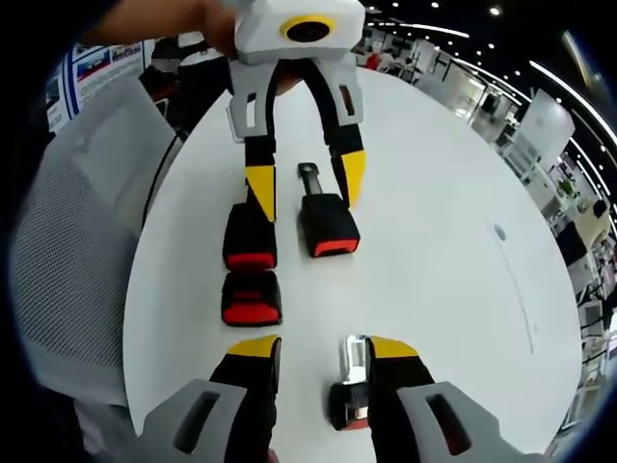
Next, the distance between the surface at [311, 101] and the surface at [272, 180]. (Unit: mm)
Roughly 474 mm.
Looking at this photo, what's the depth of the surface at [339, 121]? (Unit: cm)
13.9 cm, roughly.
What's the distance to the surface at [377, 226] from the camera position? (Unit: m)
I'd estimate 0.254 m.
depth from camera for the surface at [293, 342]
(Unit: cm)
That's 16.7 cm.
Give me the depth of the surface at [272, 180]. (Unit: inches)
The depth is 5.8 in.
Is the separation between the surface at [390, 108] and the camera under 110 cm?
Yes.
